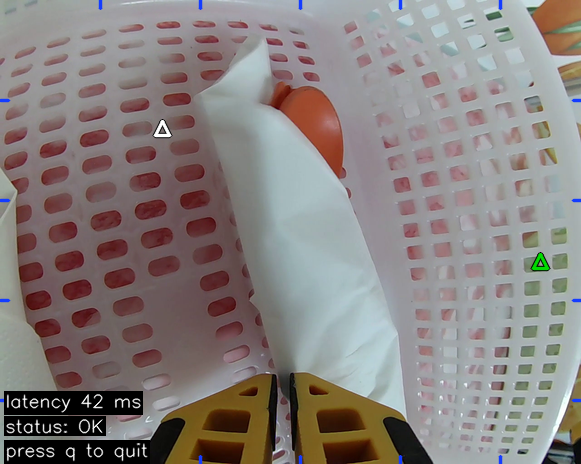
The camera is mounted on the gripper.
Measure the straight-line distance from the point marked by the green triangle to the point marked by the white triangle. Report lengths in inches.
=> 6.1 inches
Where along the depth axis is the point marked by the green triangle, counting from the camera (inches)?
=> 3.5 inches
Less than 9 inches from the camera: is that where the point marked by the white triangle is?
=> yes
